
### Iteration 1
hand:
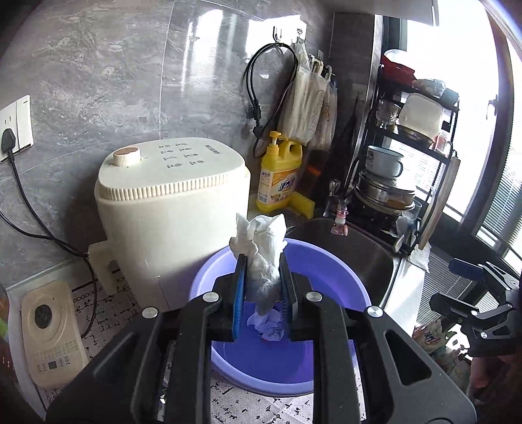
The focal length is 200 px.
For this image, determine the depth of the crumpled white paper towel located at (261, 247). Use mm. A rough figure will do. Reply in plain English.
The depth of the crumpled white paper towel located at (261, 247) is 118 mm.

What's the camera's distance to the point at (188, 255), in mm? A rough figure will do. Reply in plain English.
The z-distance from the camera to the point at (188, 255) is 213 mm.

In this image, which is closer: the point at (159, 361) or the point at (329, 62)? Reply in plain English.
The nearer to the camera, of the point at (159, 361) and the point at (329, 62), is the point at (159, 361).


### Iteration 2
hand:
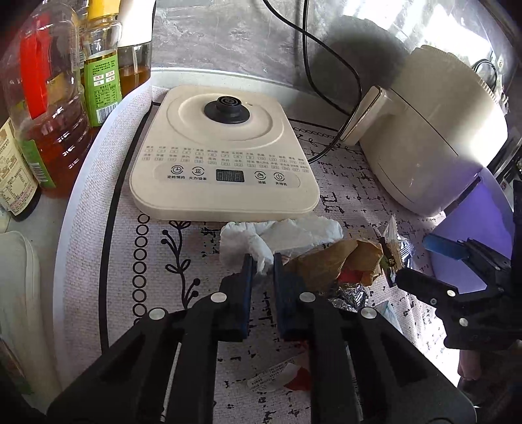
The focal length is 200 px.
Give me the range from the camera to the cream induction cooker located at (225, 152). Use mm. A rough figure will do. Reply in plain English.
The depth of the cream induction cooker located at (225, 152) is 181 mm.

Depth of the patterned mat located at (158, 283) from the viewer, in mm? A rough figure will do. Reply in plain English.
The scene depth at the patterned mat located at (158, 283) is 125 mm.

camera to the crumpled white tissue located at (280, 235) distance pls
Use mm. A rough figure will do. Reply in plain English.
Measured from the camera, the crumpled white tissue located at (280, 235) is 144 mm away.


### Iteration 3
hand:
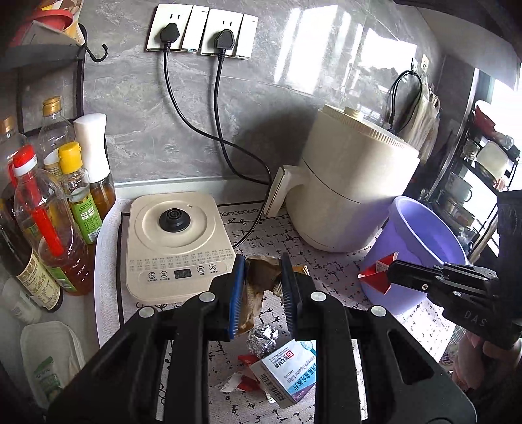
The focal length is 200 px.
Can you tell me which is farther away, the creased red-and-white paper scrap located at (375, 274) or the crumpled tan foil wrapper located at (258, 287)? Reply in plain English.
Seen from the camera, of the creased red-and-white paper scrap located at (375, 274) and the crumpled tan foil wrapper located at (258, 287) the further one is the creased red-and-white paper scrap.

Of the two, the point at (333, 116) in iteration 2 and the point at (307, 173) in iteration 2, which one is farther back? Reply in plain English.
Comparing the point at (333, 116) in iteration 2 with the point at (307, 173) in iteration 2, the object at greater depth is the point at (333, 116) in iteration 2.

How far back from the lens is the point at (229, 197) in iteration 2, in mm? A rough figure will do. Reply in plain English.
From where the picture was taken, the point at (229, 197) in iteration 2 is about 153 mm away.

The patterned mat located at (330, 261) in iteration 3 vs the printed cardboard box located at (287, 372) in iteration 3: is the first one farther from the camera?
yes

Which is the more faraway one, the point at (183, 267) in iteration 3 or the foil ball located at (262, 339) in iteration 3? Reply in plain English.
Between the point at (183, 267) in iteration 3 and the foil ball located at (262, 339) in iteration 3, the more distant from the lens is the point at (183, 267) in iteration 3.

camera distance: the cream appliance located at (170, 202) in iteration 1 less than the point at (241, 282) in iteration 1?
no

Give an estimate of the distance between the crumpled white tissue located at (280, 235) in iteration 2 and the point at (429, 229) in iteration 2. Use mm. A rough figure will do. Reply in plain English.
The crumpled white tissue located at (280, 235) in iteration 2 and the point at (429, 229) in iteration 2 are 330 mm apart.

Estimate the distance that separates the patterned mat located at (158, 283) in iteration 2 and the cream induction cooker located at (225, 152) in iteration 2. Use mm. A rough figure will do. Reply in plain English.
A straight line from the patterned mat located at (158, 283) in iteration 2 to the cream induction cooker located at (225, 152) in iteration 2 would be 126 mm long.

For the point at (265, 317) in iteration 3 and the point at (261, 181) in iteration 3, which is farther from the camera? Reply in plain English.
In terms of distance to the camera, between the point at (265, 317) in iteration 3 and the point at (261, 181) in iteration 3 the larger belongs to the point at (261, 181) in iteration 3.

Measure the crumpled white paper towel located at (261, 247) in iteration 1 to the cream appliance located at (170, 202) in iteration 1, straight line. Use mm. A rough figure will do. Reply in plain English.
A string stretched from the crumpled white paper towel located at (261, 247) in iteration 1 to the cream appliance located at (170, 202) in iteration 1 would measure 104 mm.

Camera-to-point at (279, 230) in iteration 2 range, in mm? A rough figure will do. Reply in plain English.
The estimated depth of the point at (279, 230) in iteration 2 from the camera is 147 mm.

